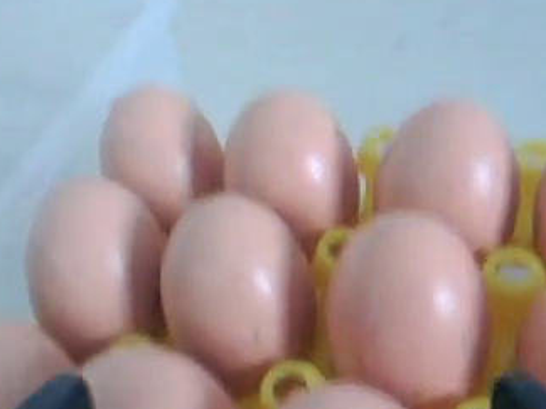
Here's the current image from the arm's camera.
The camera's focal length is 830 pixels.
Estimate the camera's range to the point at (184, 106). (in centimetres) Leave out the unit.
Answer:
28.0
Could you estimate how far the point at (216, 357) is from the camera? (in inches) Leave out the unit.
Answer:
8.8
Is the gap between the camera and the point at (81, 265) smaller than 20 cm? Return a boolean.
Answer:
false
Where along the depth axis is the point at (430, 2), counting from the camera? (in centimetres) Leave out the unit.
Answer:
42.4
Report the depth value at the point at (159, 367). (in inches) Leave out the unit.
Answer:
7.8
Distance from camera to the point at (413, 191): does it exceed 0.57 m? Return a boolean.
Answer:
false
